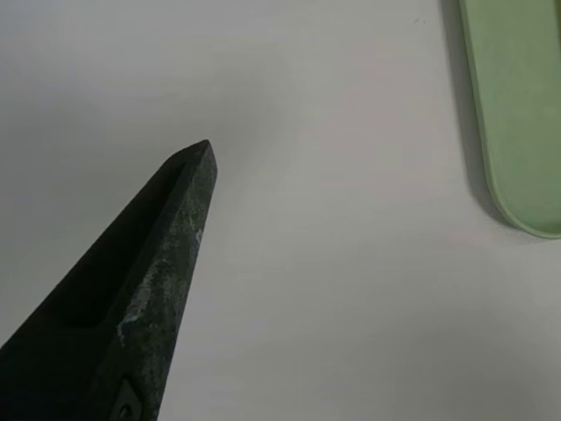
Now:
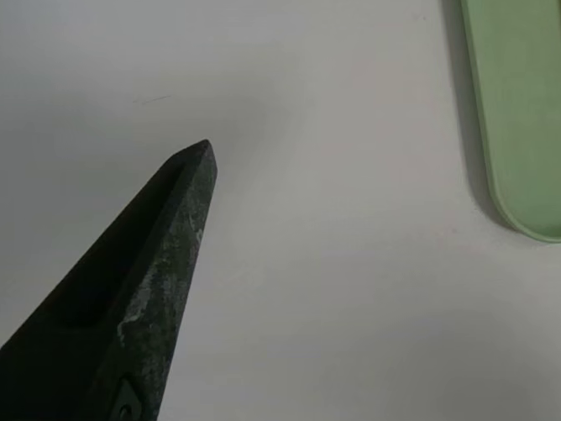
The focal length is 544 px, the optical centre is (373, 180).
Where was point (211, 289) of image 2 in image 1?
[215, 285]
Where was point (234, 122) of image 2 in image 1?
[238, 121]
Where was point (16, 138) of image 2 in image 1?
[24, 137]
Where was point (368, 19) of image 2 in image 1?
[368, 20]
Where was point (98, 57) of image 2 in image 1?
[104, 58]
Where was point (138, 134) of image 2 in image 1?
[144, 132]
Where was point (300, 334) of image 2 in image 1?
[302, 330]
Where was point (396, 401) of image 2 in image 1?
[398, 395]
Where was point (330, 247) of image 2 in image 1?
[332, 244]
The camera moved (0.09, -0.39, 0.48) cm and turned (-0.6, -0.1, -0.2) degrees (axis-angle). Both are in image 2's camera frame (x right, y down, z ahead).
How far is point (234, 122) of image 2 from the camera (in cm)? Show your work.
In image 1: (238, 121)
Lens distortion: small
Corrected for the turn = (238, 121) rotated by (0.6, 0.1, 0.2) degrees = (239, 115)
Shift in y = 115 - 122 = -7 px, too small to triangulate
Depth ≈ 24.9 cm
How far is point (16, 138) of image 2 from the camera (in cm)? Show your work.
In image 1: (24, 137)
Lens distortion: small
Corrected for the turn = (24, 137) rotated by (0.6, 0.1, 0.2) degrees = (25, 130)
Shift in x = 25 - 16 = 9 px, too small to triangulate
Depth ≈ 23.2 cm
